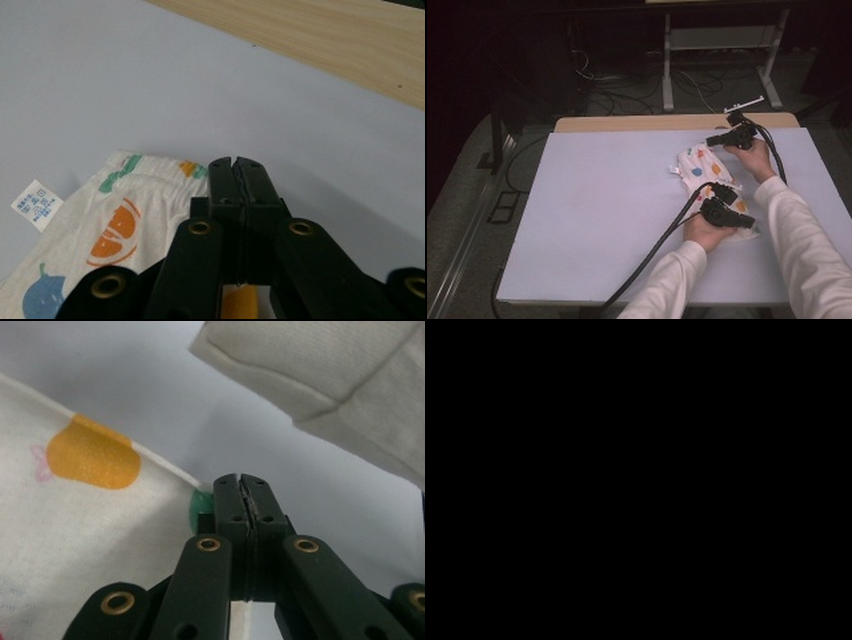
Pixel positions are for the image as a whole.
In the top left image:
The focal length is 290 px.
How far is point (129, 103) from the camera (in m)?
0.22
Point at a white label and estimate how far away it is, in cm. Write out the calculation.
Pixel: (36, 202)
Opposite edges: (26, 218), (49, 190)
Size in pixels = sqrt((49 - 26)^2 + (218 - 190)^2) = 36 px
Physical size ≈ 2.3 cm
Distance from the camera = focal length * physical size / size in pixels = 290 * 2.3 / 36 = 18.5 cm
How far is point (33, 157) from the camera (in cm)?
21.6
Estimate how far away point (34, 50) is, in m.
0.30
